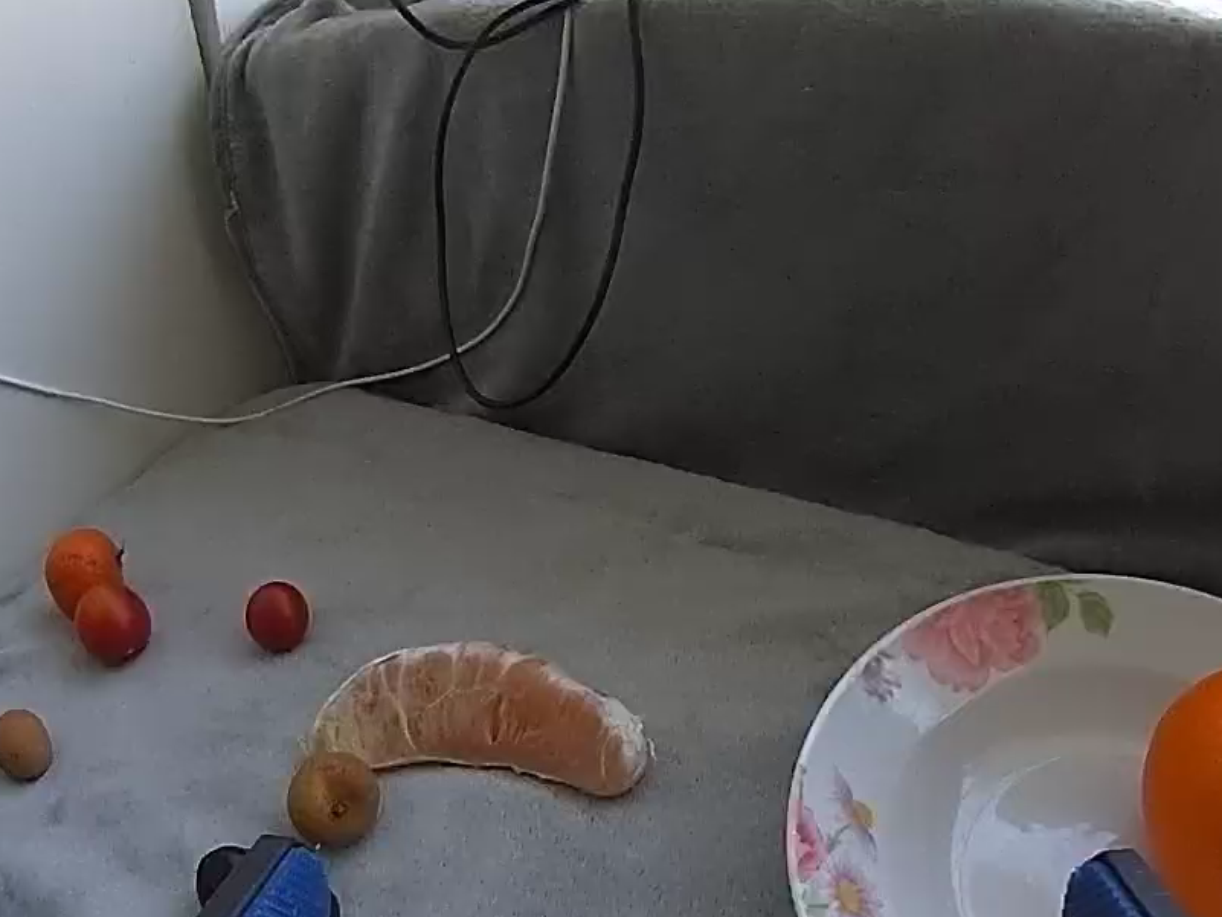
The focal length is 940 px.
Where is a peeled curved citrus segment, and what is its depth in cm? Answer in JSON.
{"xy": [492, 705], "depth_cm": 27.8}
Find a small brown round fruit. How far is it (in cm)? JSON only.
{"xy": [330, 801], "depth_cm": 25.0}
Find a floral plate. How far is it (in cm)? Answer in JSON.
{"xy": [966, 768], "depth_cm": 24.8}
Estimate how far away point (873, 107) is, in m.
0.274
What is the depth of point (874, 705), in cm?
24.7
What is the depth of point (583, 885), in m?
0.243
